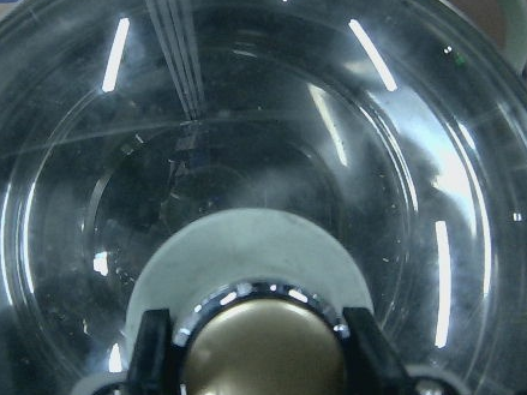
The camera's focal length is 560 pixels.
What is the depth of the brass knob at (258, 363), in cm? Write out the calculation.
Physical size ≈ 3.8 cm
Edge pixels: (184, 363), (346, 363)
Apparent size = 346 − 184 = 162 px
Depth = focal length × physical size ÷ apparent size = 560 × 3.8 ÷ 162 = 13.1 cm
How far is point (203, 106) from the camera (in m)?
0.215
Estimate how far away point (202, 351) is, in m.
0.129
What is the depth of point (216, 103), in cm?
21.5
